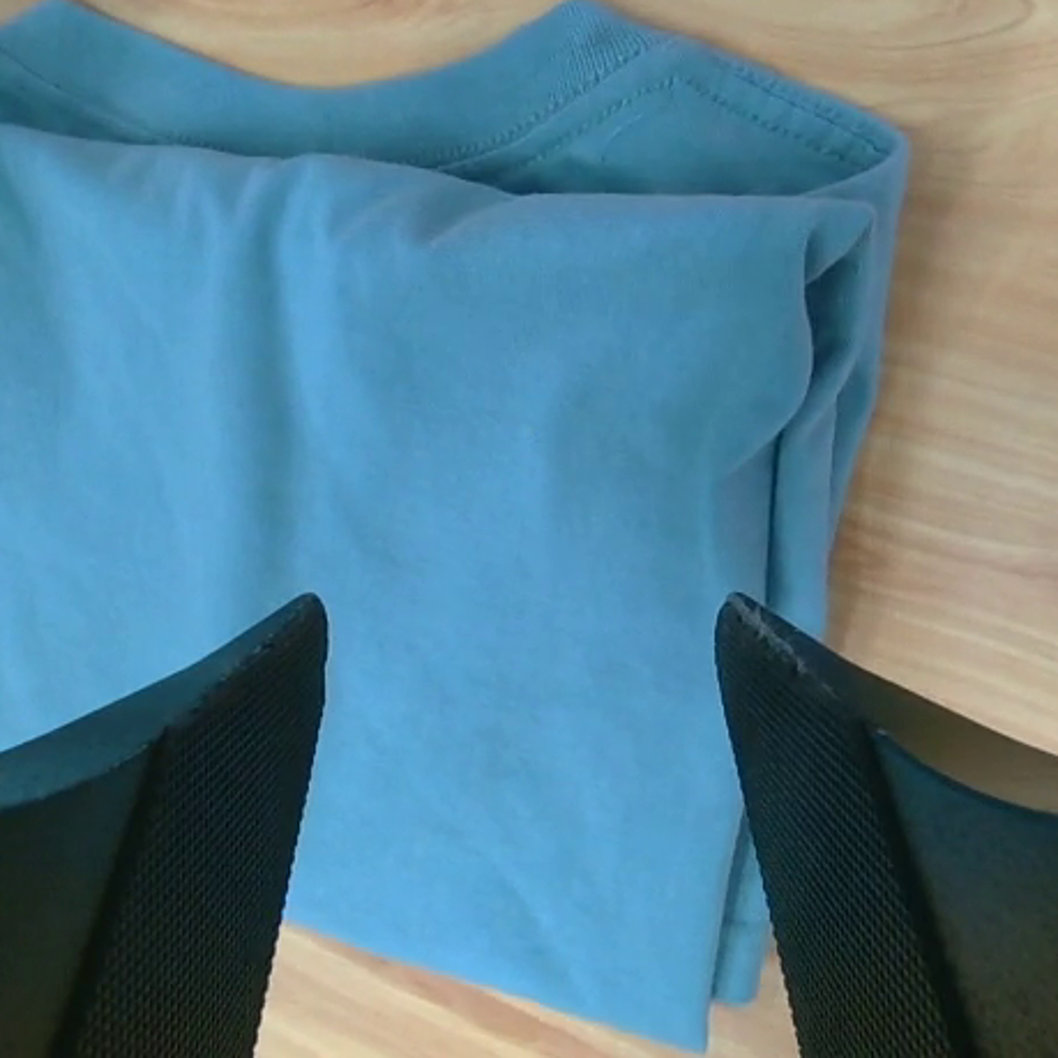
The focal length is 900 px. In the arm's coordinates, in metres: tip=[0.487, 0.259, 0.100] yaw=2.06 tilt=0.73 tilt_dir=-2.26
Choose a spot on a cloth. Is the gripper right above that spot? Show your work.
Cloth: pixel (485, 349)
Spot straight below the gripper: (604, 544)
Gap right in the image ≈ -0.025 m
Gap up in the image ≈ 0.043 m
Image right, in the arm's axes = (cos(yaw), sin(yaw)) = (cos(2.06), sin(2.06)) = (-0.470, 0.883)
Image up, in the arm's axes = (-sin(yaw), cos(yaw)) = (-0.883, -0.470)
Move = gap right * image right + gap up * image up = -0.025 * (-0.470, 0.883) + 0.043 * (-0.883, -0.470) = (-0.026, -0.042) m
Target = tip + move = (0.487, 0.259) + (-0.026, -0.042) = (0.461, 0.217) m
Distance to move = sqrt((-0.026)^2 + (-0.042)^2) = 0.049 m
Lined up (within 0.02 m)? 0.049 >= 0.02, so no
